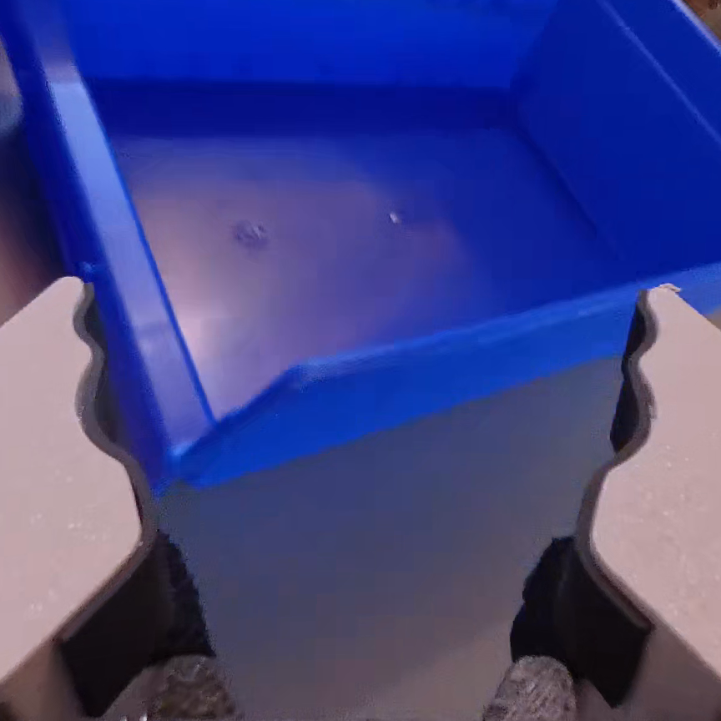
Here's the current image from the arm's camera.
Q: Camera-to-empty wider blue bin at column 692, row 120 range? Tell me briefly.
A: 32.0 cm from the camera.
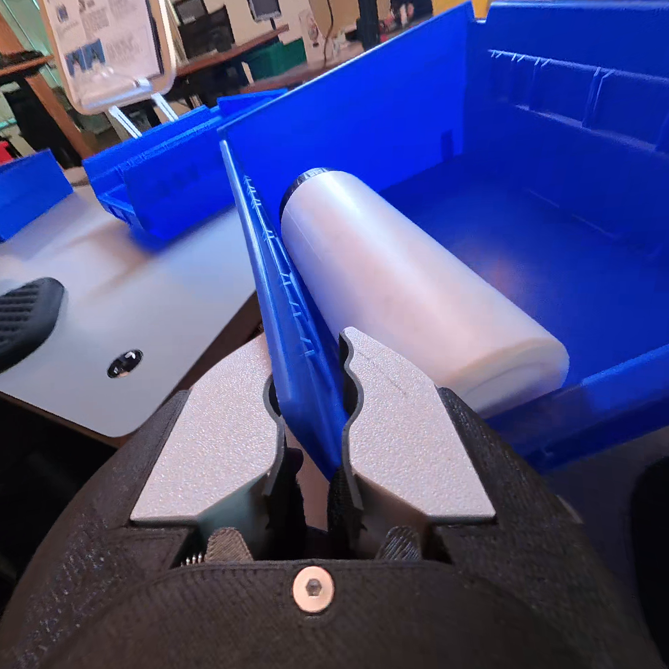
Q: Camera-to-blue bin at column 595, row 117 range? Tell me briefly.
A: 20.9 cm from the camera.
